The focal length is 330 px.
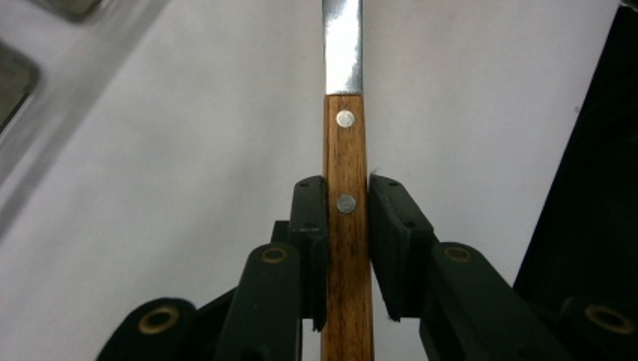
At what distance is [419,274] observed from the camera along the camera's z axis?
71 mm

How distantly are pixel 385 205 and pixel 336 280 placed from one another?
24mm

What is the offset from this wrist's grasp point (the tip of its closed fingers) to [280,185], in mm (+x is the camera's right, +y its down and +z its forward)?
(-28, -5, 40)

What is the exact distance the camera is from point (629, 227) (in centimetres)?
17.2

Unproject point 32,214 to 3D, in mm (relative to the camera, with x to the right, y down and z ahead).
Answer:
(-125, 15, 141)

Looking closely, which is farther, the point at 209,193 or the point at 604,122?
the point at 604,122

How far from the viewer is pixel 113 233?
143 millimetres

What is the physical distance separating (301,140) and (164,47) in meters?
0.081

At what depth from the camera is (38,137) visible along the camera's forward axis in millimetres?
146

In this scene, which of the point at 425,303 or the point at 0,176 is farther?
the point at 0,176

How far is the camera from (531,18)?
18.4 cm

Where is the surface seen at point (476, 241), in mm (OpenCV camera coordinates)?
(77, 30, 159)

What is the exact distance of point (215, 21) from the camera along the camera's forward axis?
6.45 inches

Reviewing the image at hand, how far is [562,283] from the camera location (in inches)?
6.59

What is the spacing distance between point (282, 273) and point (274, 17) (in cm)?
14.8

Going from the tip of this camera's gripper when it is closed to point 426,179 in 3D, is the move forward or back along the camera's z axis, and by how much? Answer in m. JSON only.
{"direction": "forward", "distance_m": 0.048}

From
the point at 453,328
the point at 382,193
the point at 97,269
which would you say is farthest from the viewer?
the point at 97,269

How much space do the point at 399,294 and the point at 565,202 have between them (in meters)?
0.155

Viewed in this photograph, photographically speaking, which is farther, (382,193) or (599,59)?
(599,59)

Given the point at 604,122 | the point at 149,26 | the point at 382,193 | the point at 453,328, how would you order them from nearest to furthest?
the point at 453,328 → the point at 382,193 → the point at 149,26 → the point at 604,122

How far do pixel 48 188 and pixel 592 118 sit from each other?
10.93 inches

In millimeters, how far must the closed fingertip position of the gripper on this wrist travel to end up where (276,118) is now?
67

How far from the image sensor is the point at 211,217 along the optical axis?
0.148 metres

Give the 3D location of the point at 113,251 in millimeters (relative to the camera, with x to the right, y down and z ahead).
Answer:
(-90, 31, 141)

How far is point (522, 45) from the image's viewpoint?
180mm

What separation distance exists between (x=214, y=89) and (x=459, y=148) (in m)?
0.126

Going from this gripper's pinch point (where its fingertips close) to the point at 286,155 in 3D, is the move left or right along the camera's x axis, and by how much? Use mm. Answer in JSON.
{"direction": "left", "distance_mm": 25}
